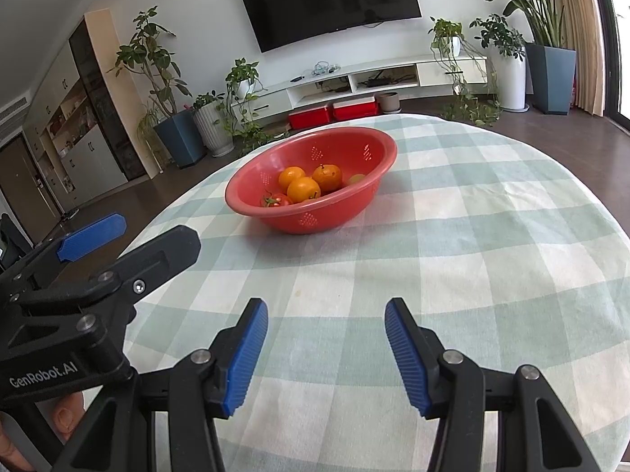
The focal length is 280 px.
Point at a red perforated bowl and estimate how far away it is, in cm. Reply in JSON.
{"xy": [360, 150], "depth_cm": 33.7}
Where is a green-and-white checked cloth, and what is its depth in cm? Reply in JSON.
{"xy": [503, 255], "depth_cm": 19.1}
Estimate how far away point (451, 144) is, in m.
0.362
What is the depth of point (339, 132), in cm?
35.1
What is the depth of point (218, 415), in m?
0.062
